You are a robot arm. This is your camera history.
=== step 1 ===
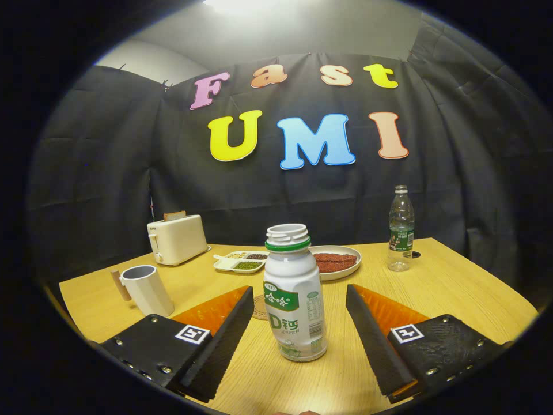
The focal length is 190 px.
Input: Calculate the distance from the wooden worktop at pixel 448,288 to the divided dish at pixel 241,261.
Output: About 53.0 cm
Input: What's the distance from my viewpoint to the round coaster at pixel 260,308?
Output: About 28.9 cm
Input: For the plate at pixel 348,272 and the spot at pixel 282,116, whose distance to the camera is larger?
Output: The spot at pixel 282,116
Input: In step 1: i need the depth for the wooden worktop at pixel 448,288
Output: About 21.0 cm
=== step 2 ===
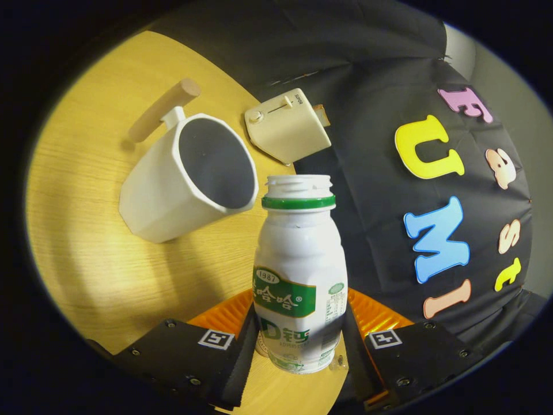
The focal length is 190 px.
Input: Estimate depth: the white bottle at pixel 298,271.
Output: About 8.2 cm
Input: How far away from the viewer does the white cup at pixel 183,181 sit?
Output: About 9.2 cm
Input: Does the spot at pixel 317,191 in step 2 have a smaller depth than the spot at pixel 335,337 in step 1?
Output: Yes
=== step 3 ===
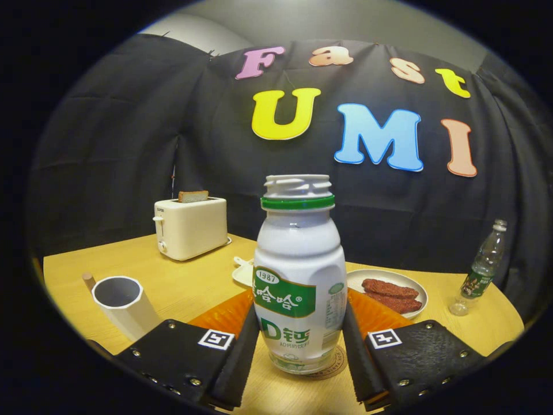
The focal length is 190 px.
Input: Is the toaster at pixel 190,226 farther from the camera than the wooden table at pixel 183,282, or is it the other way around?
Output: The toaster
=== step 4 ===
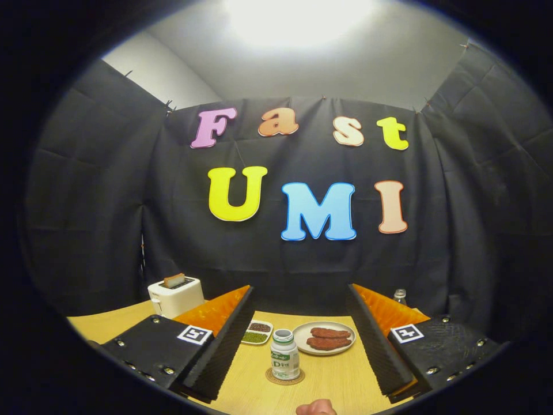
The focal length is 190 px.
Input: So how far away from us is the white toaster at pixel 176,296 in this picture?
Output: About 49.9 cm
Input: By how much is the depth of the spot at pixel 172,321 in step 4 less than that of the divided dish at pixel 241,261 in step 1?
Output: 45.8 cm
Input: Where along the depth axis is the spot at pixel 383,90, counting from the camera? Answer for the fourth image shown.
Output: About 129.8 cm
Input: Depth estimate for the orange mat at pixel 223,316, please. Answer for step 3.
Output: About 9.4 cm
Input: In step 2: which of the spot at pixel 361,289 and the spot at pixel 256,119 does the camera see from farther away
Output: The spot at pixel 361,289
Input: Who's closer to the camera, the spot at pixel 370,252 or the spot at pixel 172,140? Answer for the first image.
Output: The spot at pixel 370,252
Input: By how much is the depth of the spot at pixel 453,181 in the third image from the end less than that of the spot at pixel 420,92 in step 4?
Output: 58.5 cm
